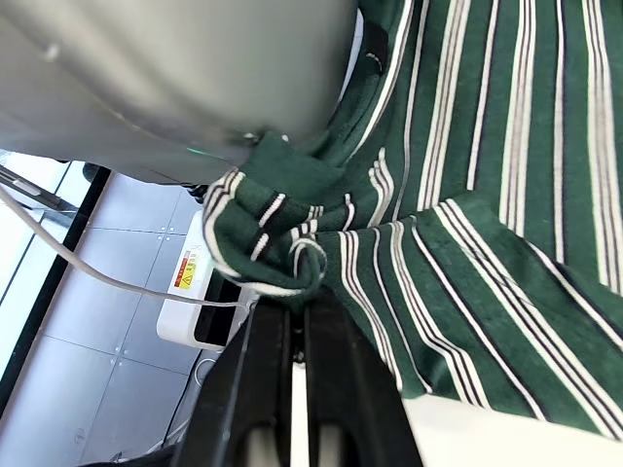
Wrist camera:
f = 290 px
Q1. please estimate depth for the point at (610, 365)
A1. 13 centimeters.

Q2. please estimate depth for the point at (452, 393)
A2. 16 centimeters.

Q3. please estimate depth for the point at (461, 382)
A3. 15 centimeters.

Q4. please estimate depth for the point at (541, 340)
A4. 15 centimeters.

